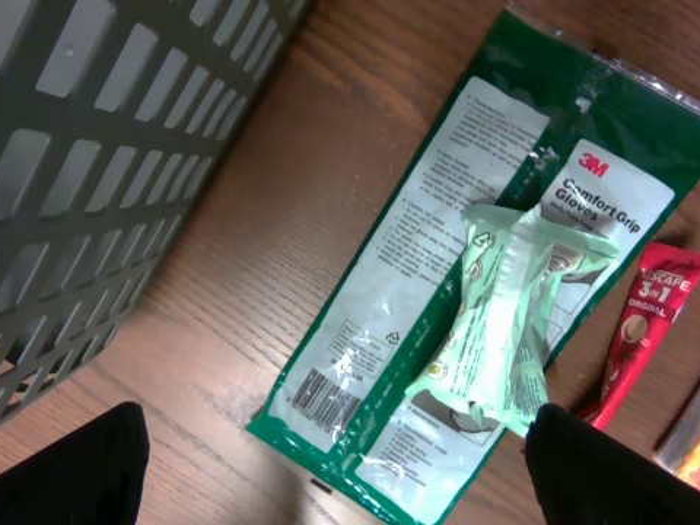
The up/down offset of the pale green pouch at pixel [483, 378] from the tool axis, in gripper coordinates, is 9 centimetres down.
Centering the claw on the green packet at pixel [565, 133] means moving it 13 centimetres right and 2 centimetres up.
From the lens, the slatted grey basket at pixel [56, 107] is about 11 centimetres away.
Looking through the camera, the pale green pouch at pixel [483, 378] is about 25 centimetres away.
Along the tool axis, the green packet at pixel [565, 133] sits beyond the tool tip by 20 centimetres.
